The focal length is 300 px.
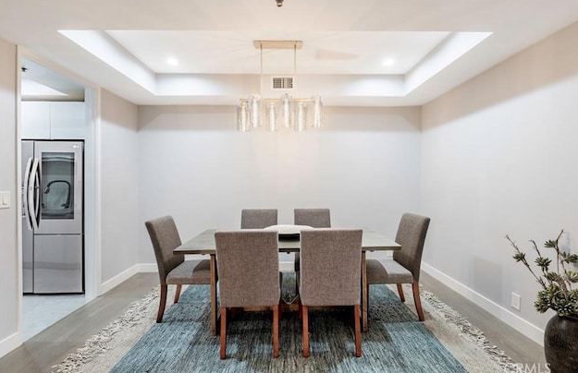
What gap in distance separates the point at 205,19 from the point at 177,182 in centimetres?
268

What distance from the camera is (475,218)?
3.10 meters

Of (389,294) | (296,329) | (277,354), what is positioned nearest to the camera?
(277,354)

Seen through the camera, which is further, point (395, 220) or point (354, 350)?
point (395, 220)

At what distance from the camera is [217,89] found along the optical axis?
12.4 feet

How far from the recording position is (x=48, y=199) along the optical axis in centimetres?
341

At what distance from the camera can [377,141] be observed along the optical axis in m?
4.32

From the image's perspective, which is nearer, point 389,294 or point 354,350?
point 354,350

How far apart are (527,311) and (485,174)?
125 cm

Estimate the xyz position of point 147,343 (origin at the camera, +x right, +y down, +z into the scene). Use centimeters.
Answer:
(-110, 122, 233)

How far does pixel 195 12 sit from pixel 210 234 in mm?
1985

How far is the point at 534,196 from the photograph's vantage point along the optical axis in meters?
2.36

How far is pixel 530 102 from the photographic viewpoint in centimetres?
240

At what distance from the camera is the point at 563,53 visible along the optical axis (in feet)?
6.97

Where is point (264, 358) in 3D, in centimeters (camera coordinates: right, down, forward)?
(-18, 123, 214)

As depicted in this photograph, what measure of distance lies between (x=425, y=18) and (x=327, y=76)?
1860 mm

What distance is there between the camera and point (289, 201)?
431 cm

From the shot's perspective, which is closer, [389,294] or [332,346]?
[332,346]

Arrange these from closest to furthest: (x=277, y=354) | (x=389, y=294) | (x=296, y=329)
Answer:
(x=277, y=354) → (x=296, y=329) → (x=389, y=294)

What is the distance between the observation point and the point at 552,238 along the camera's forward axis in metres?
2.19

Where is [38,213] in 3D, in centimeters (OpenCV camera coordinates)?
(-261, 28, 314)

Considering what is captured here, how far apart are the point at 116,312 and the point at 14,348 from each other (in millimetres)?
756

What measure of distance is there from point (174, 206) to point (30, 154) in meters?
1.67
